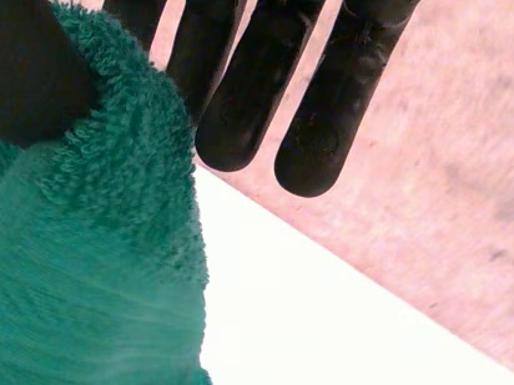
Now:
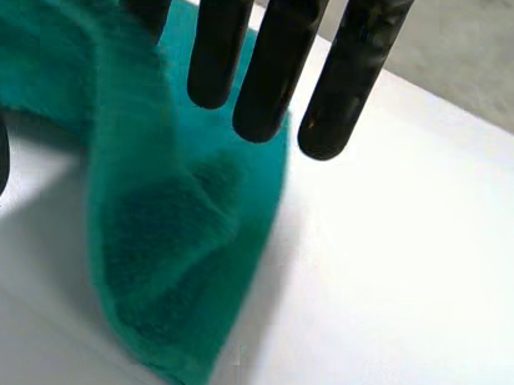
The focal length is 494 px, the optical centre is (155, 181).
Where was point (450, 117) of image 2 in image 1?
[454, 357]
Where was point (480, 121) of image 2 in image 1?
[485, 359]
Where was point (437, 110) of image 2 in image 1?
[441, 347]
